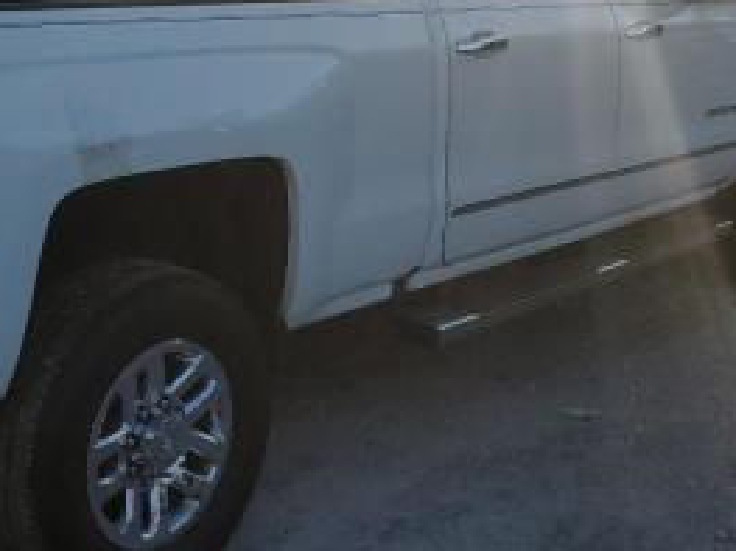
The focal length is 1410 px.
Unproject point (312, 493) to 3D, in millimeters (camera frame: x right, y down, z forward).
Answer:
(-169, 641, 4198)

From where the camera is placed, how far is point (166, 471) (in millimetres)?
3375

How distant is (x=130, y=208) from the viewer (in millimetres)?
3365

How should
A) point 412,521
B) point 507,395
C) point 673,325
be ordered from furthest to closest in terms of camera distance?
1. point 673,325
2. point 507,395
3. point 412,521

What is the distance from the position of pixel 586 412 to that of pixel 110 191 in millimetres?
2329

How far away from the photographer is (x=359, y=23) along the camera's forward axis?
148 inches

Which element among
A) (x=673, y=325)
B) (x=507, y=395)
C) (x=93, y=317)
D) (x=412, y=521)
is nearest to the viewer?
(x=93, y=317)

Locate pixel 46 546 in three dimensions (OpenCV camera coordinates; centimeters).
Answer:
(-71, 60, 309)

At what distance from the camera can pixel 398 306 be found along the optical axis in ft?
14.0

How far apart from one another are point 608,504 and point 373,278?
0.97 meters

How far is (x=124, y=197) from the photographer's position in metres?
3.31

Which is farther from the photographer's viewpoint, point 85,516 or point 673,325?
point 673,325

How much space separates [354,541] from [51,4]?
1774 mm

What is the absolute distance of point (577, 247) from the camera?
17.1ft

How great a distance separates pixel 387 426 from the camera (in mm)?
4778

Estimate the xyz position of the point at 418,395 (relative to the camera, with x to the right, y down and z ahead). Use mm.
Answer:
(171, 424, 5089)

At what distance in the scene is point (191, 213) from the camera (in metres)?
3.58

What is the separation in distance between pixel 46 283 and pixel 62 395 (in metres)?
0.31

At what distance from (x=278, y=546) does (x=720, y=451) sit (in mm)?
1619

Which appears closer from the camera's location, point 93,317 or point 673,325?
point 93,317

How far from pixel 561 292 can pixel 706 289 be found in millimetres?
2064

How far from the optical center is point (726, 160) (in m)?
5.90

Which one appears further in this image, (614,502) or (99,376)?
(614,502)
